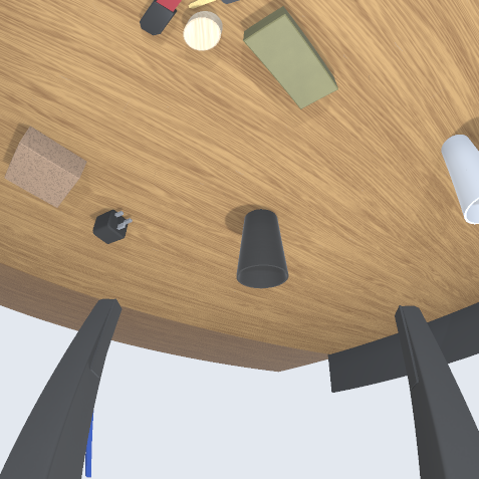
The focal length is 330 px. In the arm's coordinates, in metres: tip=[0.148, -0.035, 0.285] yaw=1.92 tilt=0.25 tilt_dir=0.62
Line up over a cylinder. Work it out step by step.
Cylinder: pixel (203, 30)
Going straight down, the gripper lands at: (255, 12)
Error right in the picture ≈ -0.048 m
Error up in the picture ≈ -0.007 m
Picture right, in the arm's axes = (cos(yaw), sin(yaw)) = (cos(1.92), sin(1.92)) = (-0.342, 0.940)
Picture up, in the arm's axes = (-sin(yaw), cos(yaw)) = (-0.940, -0.342)
Move = error right × picture right + error up × picture up = -0.048 × (-0.342, 0.940) + (-0.007) × (-0.940, -0.342) = (0.023, -0.043) m
Goal = tip + move = (0.148, -0.035) + (0.023, -0.043) = (0.171, -0.078) m
Length of the move = √(0.023² + (-0.043)²) = 0.049 m
Lined up to begin with (within 0.02 m)? 0.049 ≥ 0.02, so no
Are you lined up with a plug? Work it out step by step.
Plug: pixel (159, 15)
Going straight down, the gripper lands at: (255, 12)
Error right in the picture ≈ -0.089 m
Error up in the picture ≈ 0.012 m
Picture right, in the arm's axes = (cos(yaw), sin(yaw)) = (cos(1.92), sin(1.92)) = (-0.342, 0.940)
Picture up, in the arm's axes = (-sin(yaw), cos(yaw)) = (-0.940, -0.342)
Move = error right × picture right + error up × picture up = -0.089 × (-0.342, 0.940) + 0.012 × (-0.940, -0.342) = (0.019, -0.088) m
Goal = tip + move = (0.148, -0.035) + (0.019, -0.088) = (0.167, -0.123) m
Length of the move = √(0.019² + (-0.088)²) = 0.090 m
Lined up (within 0.02 m)? 0.090 ≥ 0.02, so no
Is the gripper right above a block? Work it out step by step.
Block: pixel (290, 57)
Going straight down, the gripper lands at: (255, 12)
Error right in the picture ≈ 0.033 m
Error up in the picture ≈ -0.039 m
Picture right, in the arm's axes = (cos(yaw), sin(yaw)) = (cos(1.92), sin(1.92)) = (-0.342, 0.940)
Picture up, in the arm's axes = (-sin(yaw), cos(yaw)) = (-0.940, -0.342)
Move = error right × picture right + error up × picture up = 0.033 × (-0.342, 0.940) + (-0.039) × (-0.940, -0.342) = (0.025, 0.044) m
Goal = tip + move = (0.148, -0.035) + (0.025, 0.044) = (0.173, 0.009) m
Length of the move = √(0.025² + 0.044²) = 0.051 m
Lined up (within 0.02 m)? 0.051 ≥ 0.02, so no
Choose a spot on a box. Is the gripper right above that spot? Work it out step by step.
Box: pixel (44, 168)
Going straight down, the gripper lands at: (255, 12)
Error right in the picture ≈ -0.293 m
Error up in the picture ≈ -0.146 m
Picture right, in the arm's axes = (cos(yaw), sin(yaw)) = (cos(1.92), sin(1.92)) = (-0.342, 0.940)
Picture up, in the arm's axes = (-sin(yaw), cos(yaw)) = (-0.940, -0.342)
Move = error right × picture right + error up × picture up = -0.293 × (-0.342, 0.940) + (-0.146) × (-0.940, -0.342) = (0.237, -0.225) m
Goal = tip + move = (0.148, -0.035) + (0.237, -0.225) = (0.385, -0.260) m
Length of the move = √(0.237² + (-0.225)²) = 0.327 m
Lined up (within 0.02 m)? 0.327 ≥ 0.02, so no
